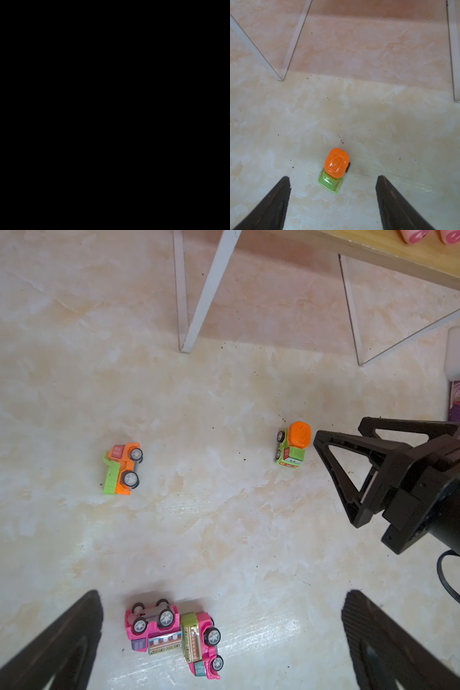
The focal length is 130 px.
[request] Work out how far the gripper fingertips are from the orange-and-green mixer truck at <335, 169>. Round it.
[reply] 2 in.
